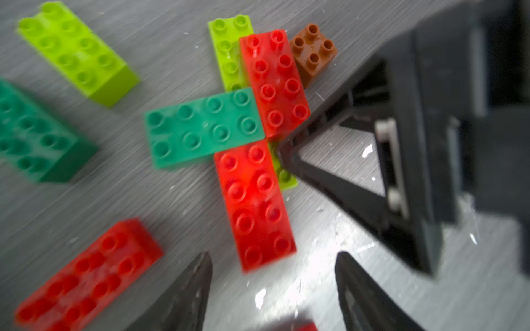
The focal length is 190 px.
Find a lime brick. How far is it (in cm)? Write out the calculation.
Pixel: (54, 31)
Edge pixels: (59, 71), (95, 34)
Size in pixels = √((95 - 59)² + (71 - 34)²) = 52 px
Physical size ≈ 3.1 cm
Depth = focal length · physical size / size in pixels = 190 · 3.1 / 52 = 11.3 cm
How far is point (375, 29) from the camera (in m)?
0.18
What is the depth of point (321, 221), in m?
0.14
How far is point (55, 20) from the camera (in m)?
0.12
